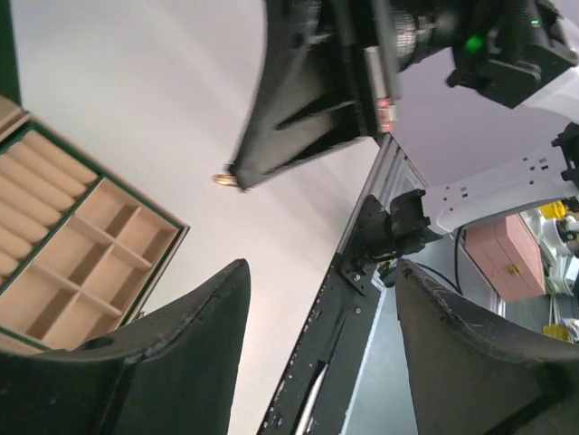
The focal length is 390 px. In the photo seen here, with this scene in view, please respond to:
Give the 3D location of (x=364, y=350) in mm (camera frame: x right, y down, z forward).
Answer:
(118, 209, 604)

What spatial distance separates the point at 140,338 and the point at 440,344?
65 millimetres

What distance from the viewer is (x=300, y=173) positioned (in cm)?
63.9

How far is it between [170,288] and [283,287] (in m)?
0.16

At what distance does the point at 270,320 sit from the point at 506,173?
369 mm

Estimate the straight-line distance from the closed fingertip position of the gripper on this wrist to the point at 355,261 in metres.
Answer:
0.52

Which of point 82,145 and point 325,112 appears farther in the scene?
point 82,145

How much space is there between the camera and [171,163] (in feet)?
1.61

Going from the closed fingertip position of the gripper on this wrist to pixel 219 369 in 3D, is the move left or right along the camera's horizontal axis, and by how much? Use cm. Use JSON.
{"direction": "left", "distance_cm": 3.1}

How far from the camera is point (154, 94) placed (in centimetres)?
50.4

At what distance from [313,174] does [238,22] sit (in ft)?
0.92

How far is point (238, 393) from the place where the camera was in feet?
1.48

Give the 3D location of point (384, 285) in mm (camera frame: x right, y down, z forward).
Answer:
(173, 122, 691)

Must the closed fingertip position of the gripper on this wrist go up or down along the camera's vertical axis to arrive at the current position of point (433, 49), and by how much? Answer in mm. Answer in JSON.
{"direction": "up", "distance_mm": 131}

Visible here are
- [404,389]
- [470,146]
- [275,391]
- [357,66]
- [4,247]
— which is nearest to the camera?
[357,66]

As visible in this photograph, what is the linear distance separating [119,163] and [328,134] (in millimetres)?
303

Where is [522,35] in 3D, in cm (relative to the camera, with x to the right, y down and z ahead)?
(15.8, -12.4, 24.9)

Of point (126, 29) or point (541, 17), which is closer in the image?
point (541, 17)

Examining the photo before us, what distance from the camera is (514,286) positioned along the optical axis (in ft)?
3.21

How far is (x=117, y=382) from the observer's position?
57 mm

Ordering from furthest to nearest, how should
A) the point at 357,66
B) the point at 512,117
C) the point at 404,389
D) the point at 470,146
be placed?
the point at 470,146, the point at 512,117, the point at 404,389, the point at 357,66

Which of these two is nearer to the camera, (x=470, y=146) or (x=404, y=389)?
(x=404, y=389)

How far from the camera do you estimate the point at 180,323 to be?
0.09 m

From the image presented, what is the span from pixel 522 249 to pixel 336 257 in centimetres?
59.3

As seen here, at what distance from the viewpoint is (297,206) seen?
0.61 meters

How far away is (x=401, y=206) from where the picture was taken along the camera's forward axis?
1.970 ft

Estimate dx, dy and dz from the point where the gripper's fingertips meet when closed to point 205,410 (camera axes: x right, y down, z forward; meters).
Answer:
(-0.033, 0.028, -0.053)
